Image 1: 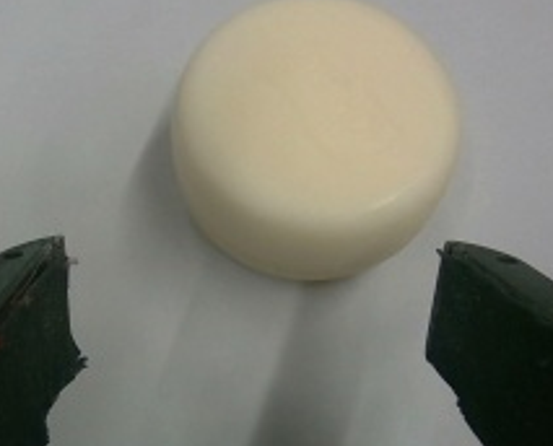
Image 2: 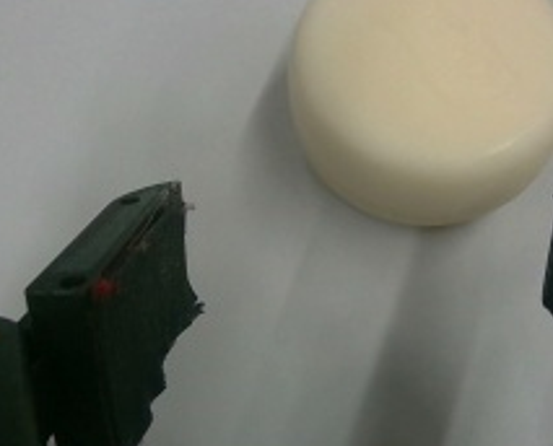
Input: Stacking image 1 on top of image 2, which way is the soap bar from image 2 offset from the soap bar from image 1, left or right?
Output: Right
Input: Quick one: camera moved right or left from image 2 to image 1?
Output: Right
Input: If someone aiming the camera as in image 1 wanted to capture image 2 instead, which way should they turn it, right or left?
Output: Left
